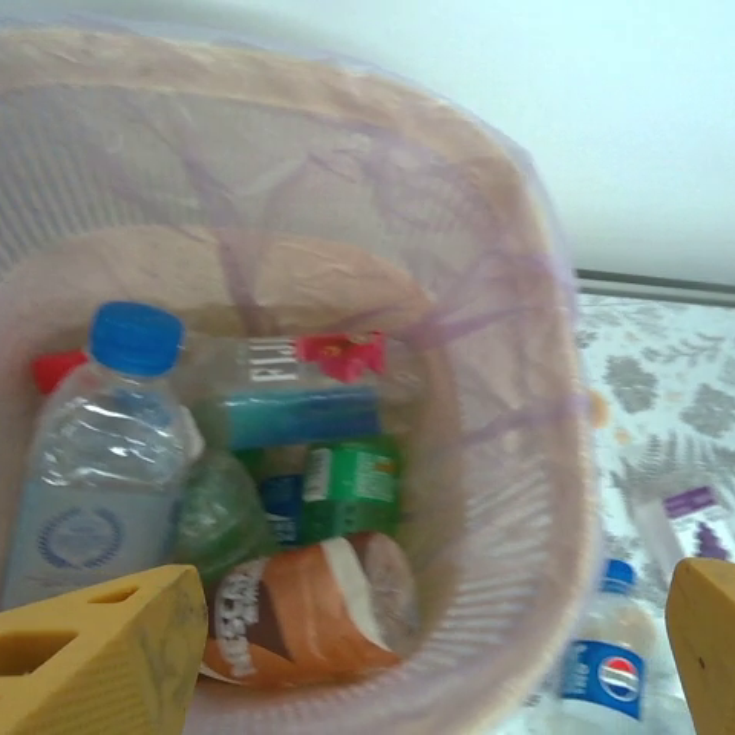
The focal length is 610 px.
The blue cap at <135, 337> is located 17.9 centimeters from the end effector's fingertips.
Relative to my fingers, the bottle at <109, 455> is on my left.
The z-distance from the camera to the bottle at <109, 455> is 23.5 centimeters.
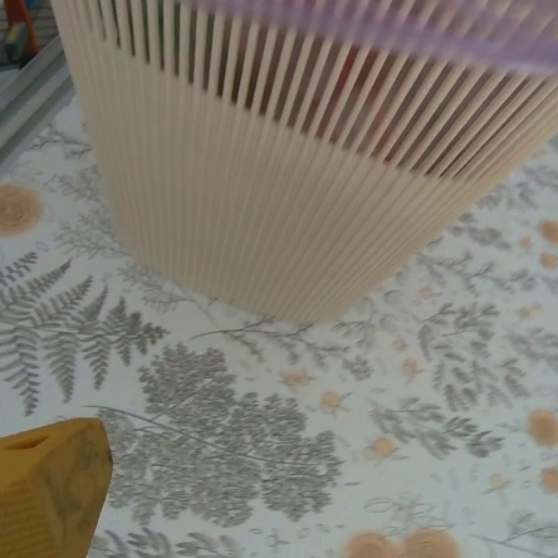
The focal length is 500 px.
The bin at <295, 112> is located 11.7 centimeters from the end effector's fingertips.
